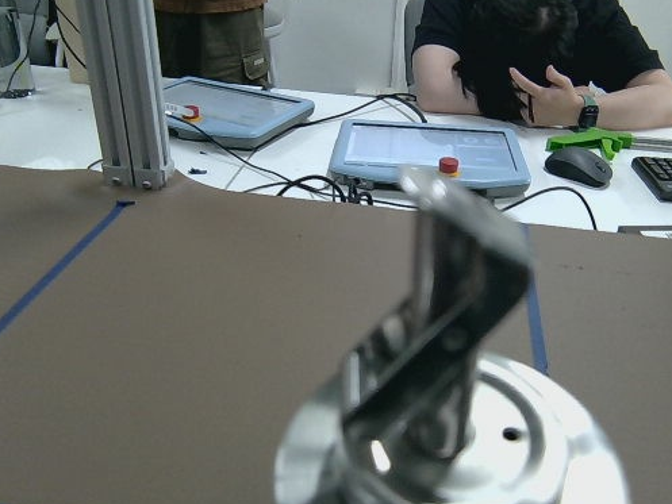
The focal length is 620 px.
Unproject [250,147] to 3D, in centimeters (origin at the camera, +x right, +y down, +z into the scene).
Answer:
(-13.8, -16.9, 102.5)

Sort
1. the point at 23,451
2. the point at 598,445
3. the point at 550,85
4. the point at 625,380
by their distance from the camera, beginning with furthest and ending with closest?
the point at 550,85 → the point at 625,380 → the point at 23,451 → the point at 598,445

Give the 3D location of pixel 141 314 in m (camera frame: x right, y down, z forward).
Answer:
(-0.149, 0.048, 0.490)

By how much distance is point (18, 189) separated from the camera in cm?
66.0

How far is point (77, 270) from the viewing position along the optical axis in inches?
21.18

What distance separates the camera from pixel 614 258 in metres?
0.578

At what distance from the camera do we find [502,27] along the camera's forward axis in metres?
1.124

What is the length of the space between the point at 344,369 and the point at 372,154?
2.597ft

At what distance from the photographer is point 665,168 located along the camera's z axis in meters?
0.981

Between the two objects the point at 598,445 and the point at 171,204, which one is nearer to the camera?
the point at 598,445

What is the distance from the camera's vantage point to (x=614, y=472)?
18.7 centimetres

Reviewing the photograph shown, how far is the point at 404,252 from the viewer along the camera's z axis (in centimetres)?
58.0

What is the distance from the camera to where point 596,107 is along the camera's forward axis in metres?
1.128

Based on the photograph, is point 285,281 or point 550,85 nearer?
point 285,281

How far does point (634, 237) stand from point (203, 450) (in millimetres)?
467

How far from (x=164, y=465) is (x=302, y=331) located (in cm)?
14.6

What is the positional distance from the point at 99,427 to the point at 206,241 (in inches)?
9.00

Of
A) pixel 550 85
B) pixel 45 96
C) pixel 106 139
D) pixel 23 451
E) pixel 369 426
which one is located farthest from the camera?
pixel 45 96

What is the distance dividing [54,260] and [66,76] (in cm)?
93.4

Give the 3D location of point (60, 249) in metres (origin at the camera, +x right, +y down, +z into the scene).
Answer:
(-0.242, -0.002, 0.564)

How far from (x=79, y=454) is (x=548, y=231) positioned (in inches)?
18.20

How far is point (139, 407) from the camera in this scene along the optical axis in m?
0.406

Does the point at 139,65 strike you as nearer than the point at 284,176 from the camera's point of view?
Yes
